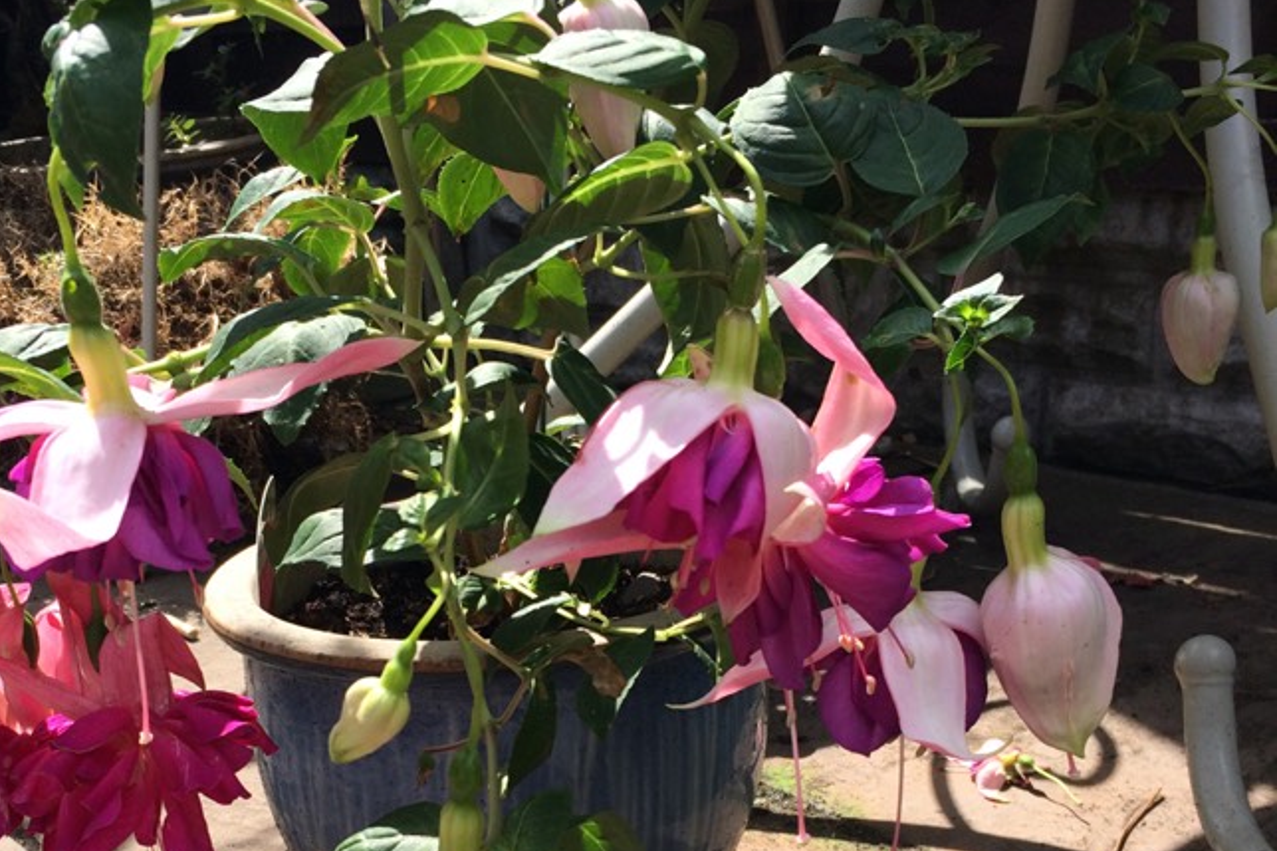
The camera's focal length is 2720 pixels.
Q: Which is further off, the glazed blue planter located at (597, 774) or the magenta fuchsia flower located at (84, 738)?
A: The glazed blue planter is deeper.
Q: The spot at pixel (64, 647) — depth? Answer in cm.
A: It's 93.3 cm away.
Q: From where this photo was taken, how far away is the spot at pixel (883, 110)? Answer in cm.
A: Roughly 94.1 cm.
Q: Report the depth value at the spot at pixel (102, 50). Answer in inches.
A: It's about 29.1 in away.
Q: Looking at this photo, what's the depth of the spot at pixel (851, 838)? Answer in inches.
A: Roughly 59.0 in from the viewpoint.
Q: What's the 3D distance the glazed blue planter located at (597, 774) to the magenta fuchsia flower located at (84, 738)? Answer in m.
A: 0.367 m
